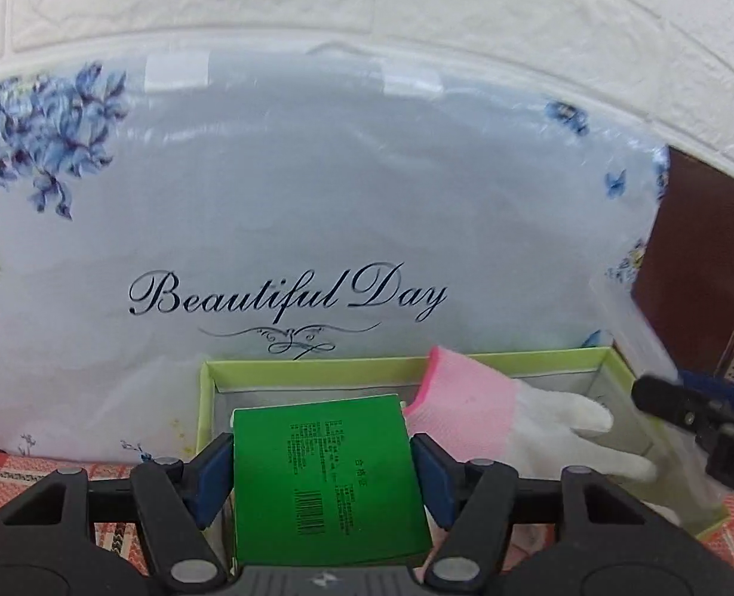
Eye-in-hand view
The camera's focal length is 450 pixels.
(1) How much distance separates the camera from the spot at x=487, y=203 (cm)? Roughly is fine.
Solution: 23 centimetres
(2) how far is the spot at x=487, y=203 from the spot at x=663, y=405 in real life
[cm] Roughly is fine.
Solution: 14 centimetres
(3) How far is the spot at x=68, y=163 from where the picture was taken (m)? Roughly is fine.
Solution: 0.17 metres
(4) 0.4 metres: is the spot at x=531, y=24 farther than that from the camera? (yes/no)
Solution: No
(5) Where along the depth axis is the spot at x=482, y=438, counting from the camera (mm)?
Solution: 212 millimetres
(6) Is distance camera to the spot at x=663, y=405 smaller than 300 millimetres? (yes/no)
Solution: Yes
